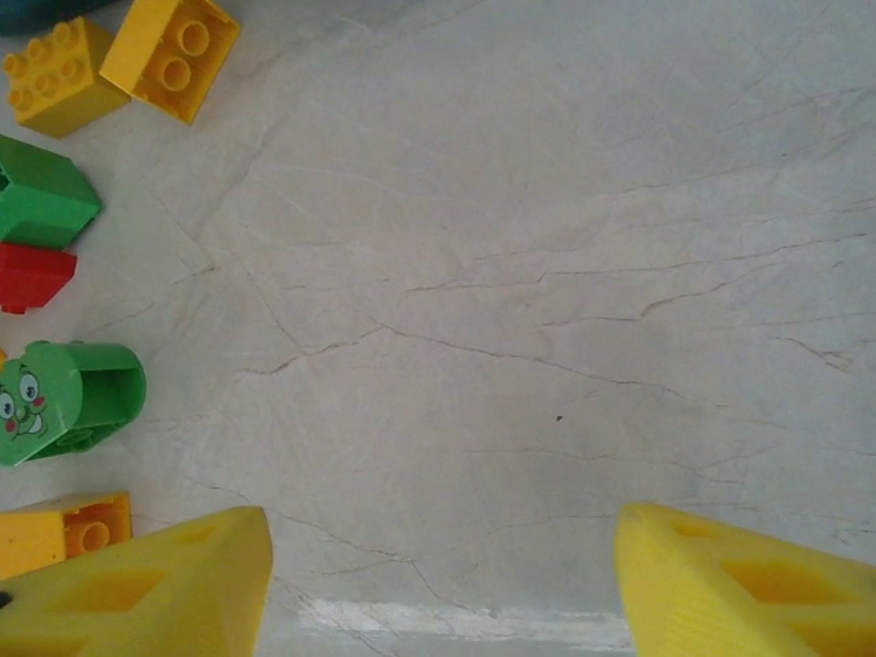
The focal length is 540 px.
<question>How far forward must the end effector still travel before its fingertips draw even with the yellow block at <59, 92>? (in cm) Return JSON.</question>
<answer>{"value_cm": 18.4}</answer>
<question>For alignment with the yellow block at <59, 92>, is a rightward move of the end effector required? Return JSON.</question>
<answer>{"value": false}</answer>
